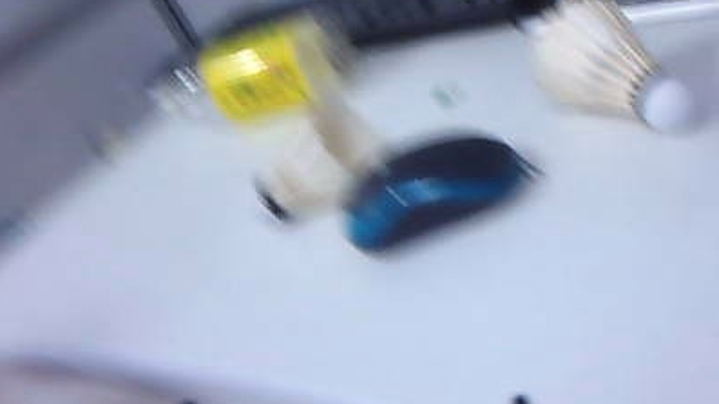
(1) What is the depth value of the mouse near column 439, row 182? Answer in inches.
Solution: Approx. 15.8 inches
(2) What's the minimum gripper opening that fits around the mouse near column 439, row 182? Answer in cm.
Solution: Approx. 4.3 centimetres
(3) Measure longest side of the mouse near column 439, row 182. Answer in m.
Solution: Approx. 0.091 metres
